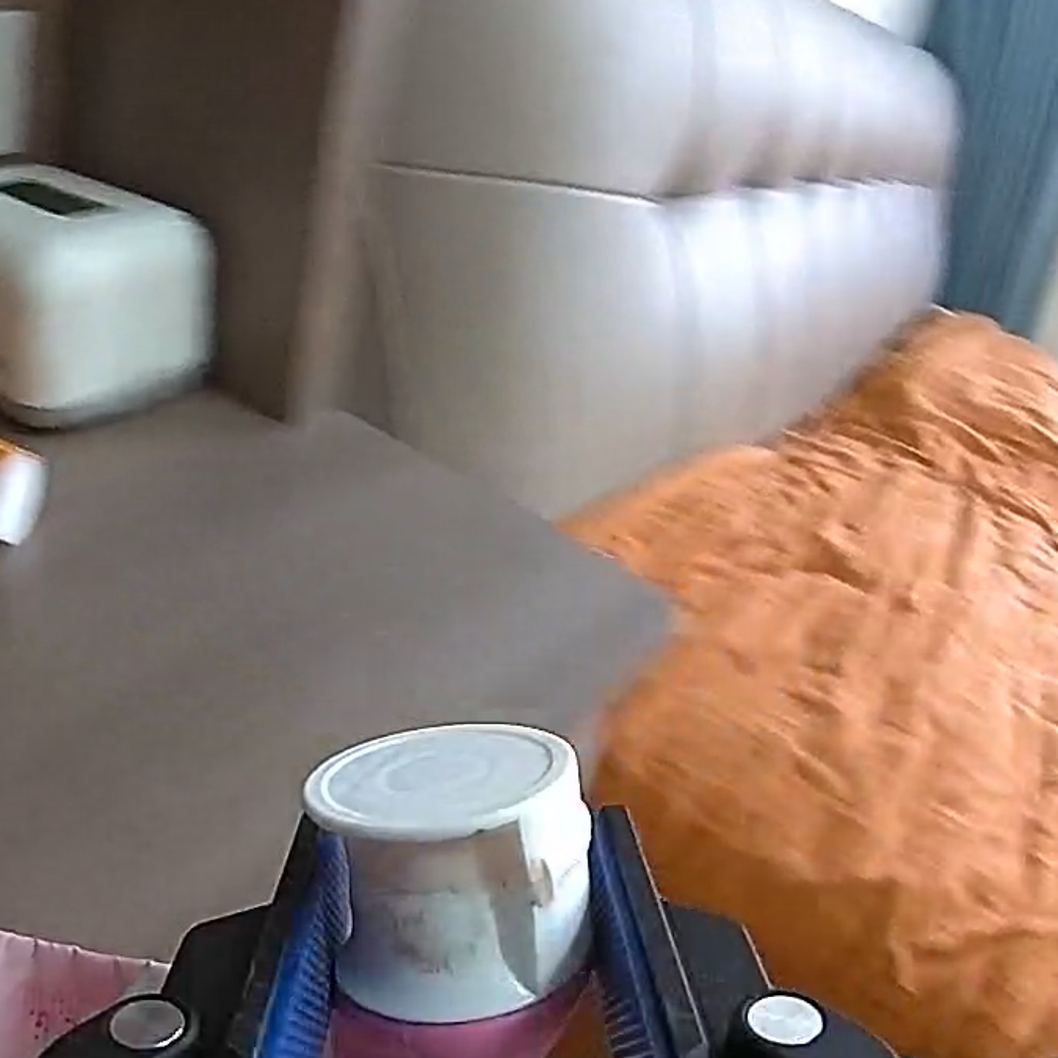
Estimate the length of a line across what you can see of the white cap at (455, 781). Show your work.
Physical size ≈ 2.8 cm
Edge pixels: (305, 799), (578, 768)
Apparent size = √((578 − 305)² + (799 − 768)²) = 275 px
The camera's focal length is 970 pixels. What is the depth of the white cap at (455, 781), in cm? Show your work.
Distance = focal length × physical size / apparent size = 970 × 2.8 / 275 = 9.9 cm
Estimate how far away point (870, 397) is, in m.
1.310
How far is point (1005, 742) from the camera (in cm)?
77.1
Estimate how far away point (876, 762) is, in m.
0.715
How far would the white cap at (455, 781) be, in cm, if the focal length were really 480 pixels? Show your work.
Distance = focal length × physical size / apparent size = 480 × 2.8 / 275 = 4.9 cm
